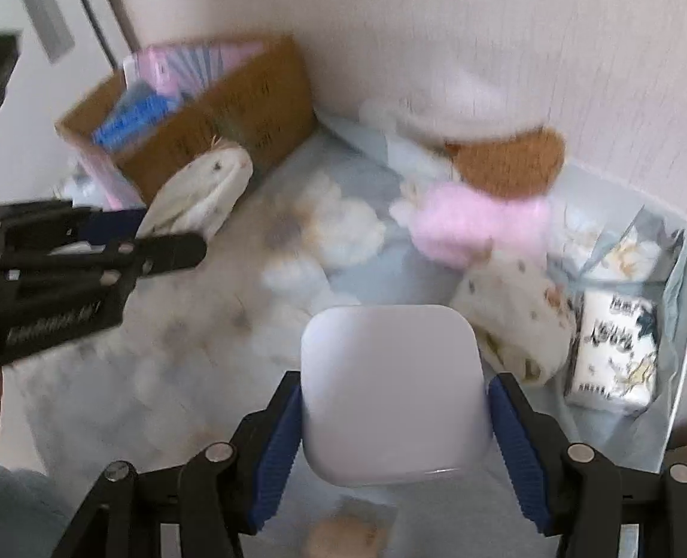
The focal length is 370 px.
depth check: the pink towel seen at (x=480, y=225) beyond the tissue pack seen at (x=614, y=351)?
yes
Compute the norm of the vector from the patterned cloth roll seen at (x=516, y=321) to point (x=328, y=414). A rough figure will do.
It's about 13 cm.
I'd like to know the distance between the beige block seen at (x=346, y=548) and the pink towel seen at (x=480, y=225). A rough figure will do.
It comes to 21 cm.
Of the patterned cloth roll seen at (x=516, y=321) and the cardboard box seen at (x=229, y=117), which is a longer way from the camera?
It would be the cardboard box.
Between the beige block seen at (x=346, y=548) and point (x=609, y=222), how much farther out is the latter? A rough figure will do.
Something like 6 cm.
